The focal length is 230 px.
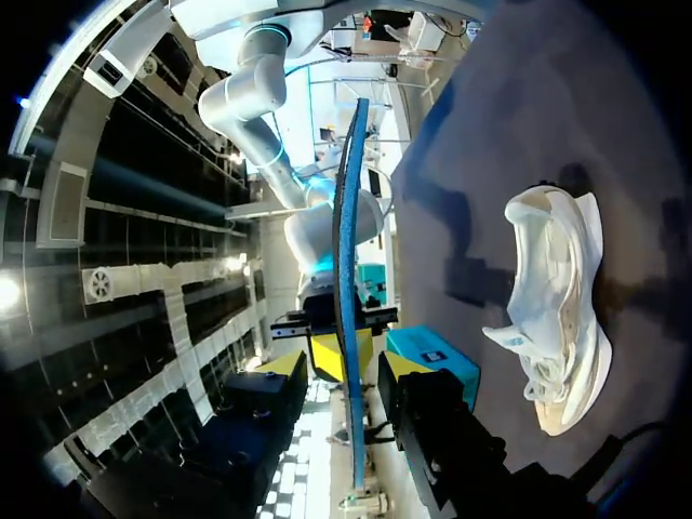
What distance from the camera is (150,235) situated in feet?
12.47

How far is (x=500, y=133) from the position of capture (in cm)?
26.9

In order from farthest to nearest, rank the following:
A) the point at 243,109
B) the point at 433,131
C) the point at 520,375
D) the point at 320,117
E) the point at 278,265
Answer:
1. the point at 278,265
2. the point at 320,117
3. the point at 433,131
4. the point at 243,109
5. the point at 520,375

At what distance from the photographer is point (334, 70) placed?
8.094 feet

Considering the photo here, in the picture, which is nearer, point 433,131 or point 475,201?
point 475,201

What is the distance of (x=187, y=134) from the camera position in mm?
4409

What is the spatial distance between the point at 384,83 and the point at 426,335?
3449 millimetres

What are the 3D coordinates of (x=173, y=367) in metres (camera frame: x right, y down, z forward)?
(-4.040, 2.419, 3.896)

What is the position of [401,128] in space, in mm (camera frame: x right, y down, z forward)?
(744, -1770, 2515)

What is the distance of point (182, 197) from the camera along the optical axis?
4386mm

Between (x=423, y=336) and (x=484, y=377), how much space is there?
10.77 inches

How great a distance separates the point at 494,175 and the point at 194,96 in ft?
25.03

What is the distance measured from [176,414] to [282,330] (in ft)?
20.16

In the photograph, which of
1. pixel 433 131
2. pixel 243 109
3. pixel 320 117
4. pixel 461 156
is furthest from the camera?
pixel 320 117

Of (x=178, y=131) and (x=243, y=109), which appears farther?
(x=178, y=131)

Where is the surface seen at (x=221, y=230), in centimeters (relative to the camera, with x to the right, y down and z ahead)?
(-401.8, -111.5, 665.8)

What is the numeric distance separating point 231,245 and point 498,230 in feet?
26.46

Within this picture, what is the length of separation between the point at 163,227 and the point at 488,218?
610.3 centimetres

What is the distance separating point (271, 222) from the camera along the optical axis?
7.55 m

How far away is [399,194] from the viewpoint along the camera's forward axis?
93.9cm

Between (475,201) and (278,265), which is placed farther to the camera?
(278,265)

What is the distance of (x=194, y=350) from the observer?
187.96 inches

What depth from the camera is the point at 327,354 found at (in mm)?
151
